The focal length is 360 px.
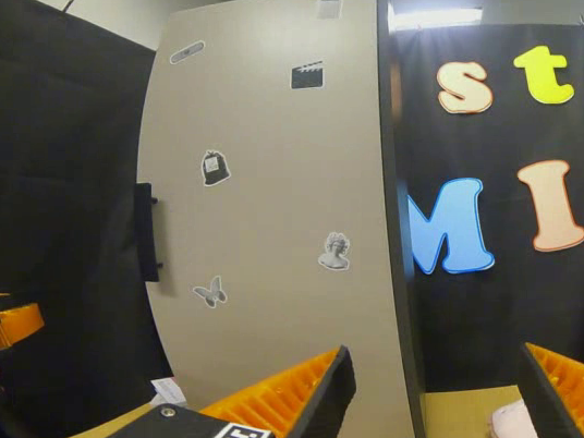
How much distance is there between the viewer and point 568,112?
2.399ft

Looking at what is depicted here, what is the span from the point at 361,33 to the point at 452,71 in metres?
0.702

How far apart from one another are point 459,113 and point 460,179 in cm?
23.3

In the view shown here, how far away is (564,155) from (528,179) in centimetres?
14.1

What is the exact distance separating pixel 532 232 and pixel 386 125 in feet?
2.092

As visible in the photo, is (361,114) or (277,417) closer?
(277,417)

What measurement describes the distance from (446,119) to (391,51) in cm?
58.2

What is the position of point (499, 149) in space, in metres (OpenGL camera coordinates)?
(0.562, 0.219, -0.820)

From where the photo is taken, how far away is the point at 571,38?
0.744 m

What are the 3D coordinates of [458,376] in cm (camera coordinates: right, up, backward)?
(40.6, -50.7, -79.5)

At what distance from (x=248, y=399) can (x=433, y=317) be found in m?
0.860

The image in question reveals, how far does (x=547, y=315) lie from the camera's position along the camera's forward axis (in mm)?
698

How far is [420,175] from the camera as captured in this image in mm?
904

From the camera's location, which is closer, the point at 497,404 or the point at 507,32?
the point at 497,404

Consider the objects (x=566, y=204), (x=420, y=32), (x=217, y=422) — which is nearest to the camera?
(x=217, y=422)

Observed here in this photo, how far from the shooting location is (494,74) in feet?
2.825

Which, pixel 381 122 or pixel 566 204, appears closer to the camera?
pixel 381 122

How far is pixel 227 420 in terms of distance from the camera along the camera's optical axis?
92 millimetres

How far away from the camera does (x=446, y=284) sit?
83.6 centimetres

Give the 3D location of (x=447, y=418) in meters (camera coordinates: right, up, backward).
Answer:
(0.248, -0.451, -0.529)

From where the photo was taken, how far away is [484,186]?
0.825m

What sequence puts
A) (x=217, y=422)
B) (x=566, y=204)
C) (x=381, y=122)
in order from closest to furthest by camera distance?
(x=217, y=422)
(x=381, y=122)
(x=566, y=204)

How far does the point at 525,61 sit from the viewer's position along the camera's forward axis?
819 mm
